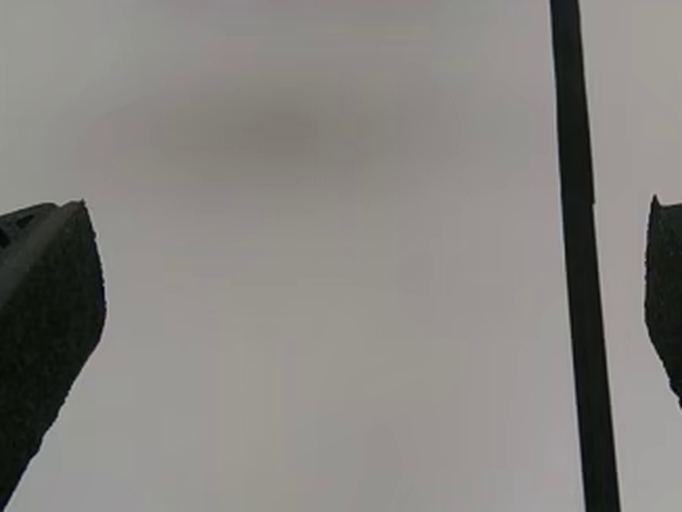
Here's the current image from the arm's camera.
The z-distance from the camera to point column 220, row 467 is 0.424 meters.
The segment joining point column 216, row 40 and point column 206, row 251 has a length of 0.138 meters.
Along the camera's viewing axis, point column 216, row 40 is 0.508 meters out.
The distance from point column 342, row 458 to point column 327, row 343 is 0.058 meters.
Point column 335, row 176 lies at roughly 0.473 meters from the camera.
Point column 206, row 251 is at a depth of 0.462 meters.
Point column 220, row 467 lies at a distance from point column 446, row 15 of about 0.295 meters.
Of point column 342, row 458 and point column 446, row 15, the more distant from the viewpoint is point column 446, row 15.
